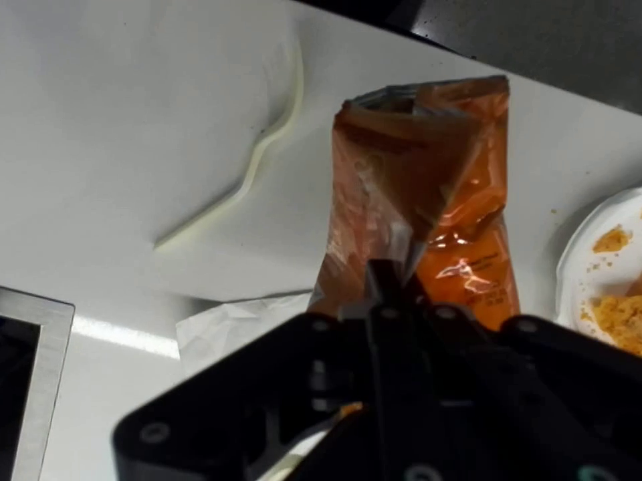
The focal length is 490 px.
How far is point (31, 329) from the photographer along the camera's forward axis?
0.291m

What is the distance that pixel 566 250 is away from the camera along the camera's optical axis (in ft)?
0.980

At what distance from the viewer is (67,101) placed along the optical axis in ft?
0.865

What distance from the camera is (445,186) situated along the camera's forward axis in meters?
0.147

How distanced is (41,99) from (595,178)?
1.052ft

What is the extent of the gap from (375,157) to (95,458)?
11.7cm

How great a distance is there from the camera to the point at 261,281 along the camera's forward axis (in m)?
0.294

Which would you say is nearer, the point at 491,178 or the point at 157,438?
the point at 157,438

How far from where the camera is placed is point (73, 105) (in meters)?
0.264

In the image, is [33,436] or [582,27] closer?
[33,436]

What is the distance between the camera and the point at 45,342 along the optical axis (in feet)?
0.946

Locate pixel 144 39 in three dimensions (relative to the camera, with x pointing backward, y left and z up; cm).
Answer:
(-26.1, 9.6, 10.9)

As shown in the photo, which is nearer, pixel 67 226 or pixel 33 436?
pixel 67 226

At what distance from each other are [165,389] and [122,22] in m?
0.215

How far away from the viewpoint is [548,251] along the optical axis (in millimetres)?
306

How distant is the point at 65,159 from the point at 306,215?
0.457 feet

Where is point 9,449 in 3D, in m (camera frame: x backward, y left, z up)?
(-0.338, 0.221, -0.149)

